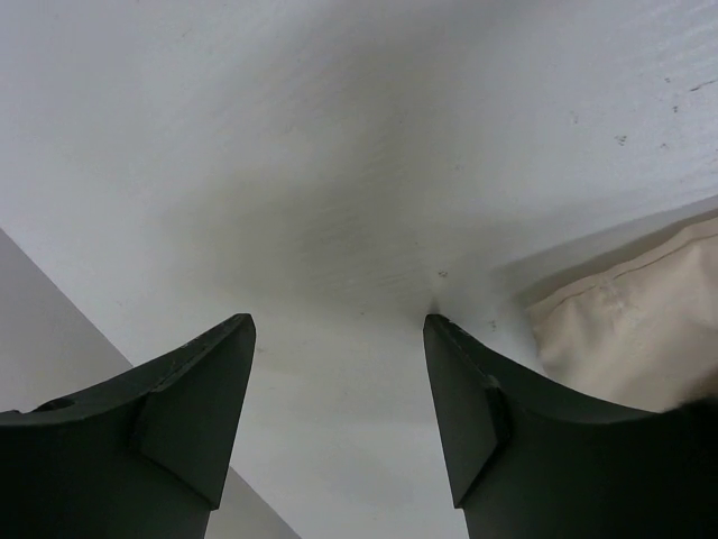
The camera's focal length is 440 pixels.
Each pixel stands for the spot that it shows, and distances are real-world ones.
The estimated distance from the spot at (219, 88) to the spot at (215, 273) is 7.5 cm.
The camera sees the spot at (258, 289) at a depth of 17.3 cm.
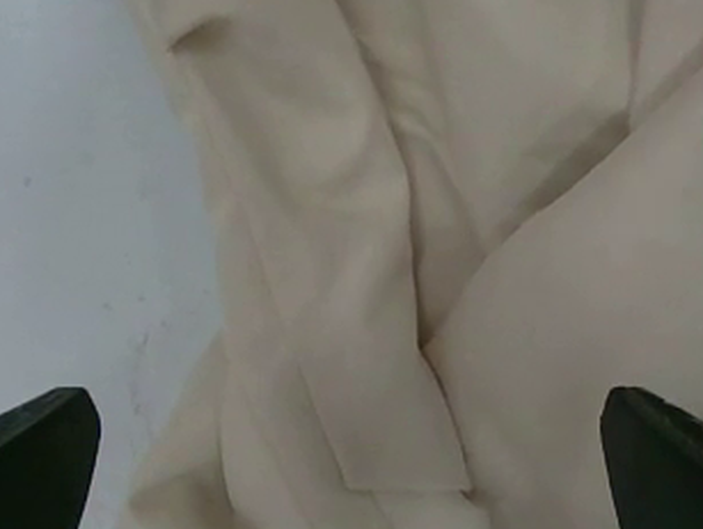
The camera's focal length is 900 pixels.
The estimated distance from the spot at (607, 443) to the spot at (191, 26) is 12.9 cm.
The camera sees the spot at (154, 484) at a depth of 27.8 cm.
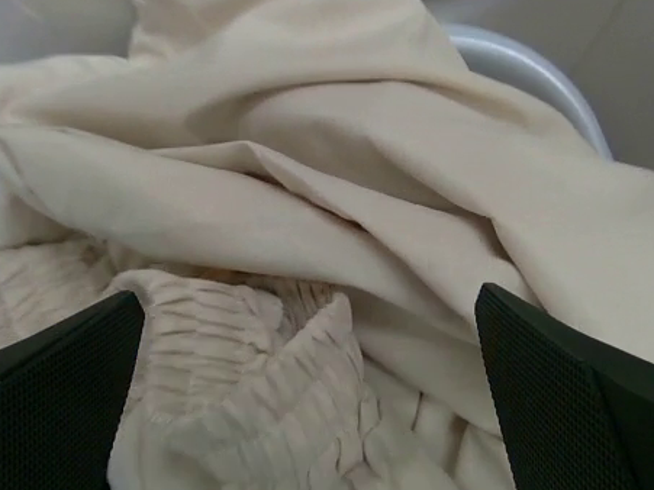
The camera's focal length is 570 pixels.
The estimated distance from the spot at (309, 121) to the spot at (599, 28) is 23.0 cm.
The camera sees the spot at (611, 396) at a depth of 7.9 cm.
